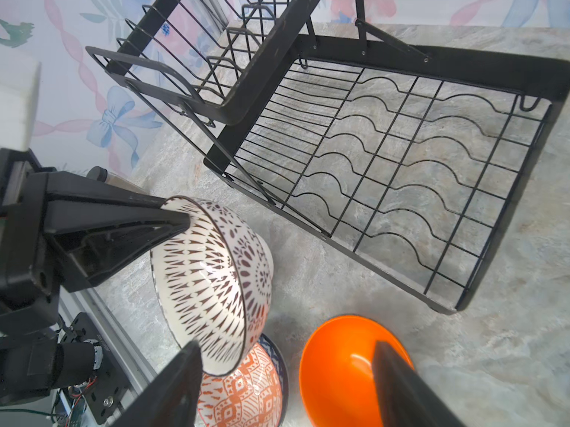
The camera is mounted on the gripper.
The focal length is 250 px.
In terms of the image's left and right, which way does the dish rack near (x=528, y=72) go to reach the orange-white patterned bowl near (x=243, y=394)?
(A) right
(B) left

B

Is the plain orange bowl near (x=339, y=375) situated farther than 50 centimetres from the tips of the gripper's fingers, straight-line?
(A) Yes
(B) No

B

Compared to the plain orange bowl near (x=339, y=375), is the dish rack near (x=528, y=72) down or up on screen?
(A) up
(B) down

A

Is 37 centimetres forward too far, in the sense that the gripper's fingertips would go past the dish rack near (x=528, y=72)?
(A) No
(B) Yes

B

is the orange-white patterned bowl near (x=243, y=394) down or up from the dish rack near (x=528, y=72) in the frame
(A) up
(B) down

B

